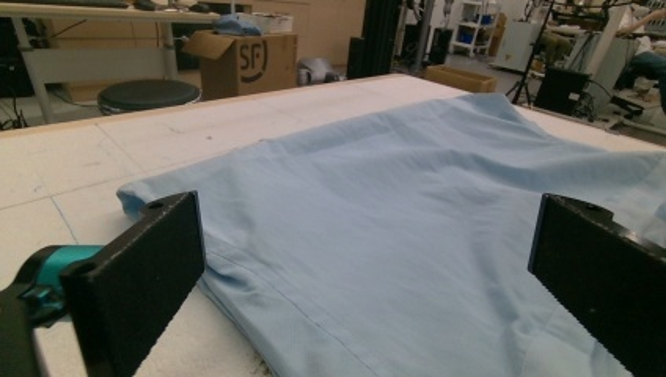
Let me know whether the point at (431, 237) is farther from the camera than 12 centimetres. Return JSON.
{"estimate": true}
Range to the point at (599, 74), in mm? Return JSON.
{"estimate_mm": 2867}
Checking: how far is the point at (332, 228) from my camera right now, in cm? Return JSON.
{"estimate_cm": 24.6}
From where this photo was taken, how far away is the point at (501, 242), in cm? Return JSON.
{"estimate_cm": 24.6}
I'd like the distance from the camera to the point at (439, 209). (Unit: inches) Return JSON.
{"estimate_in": 10.9}
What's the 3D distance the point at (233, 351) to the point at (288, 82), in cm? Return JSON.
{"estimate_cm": 211.1}
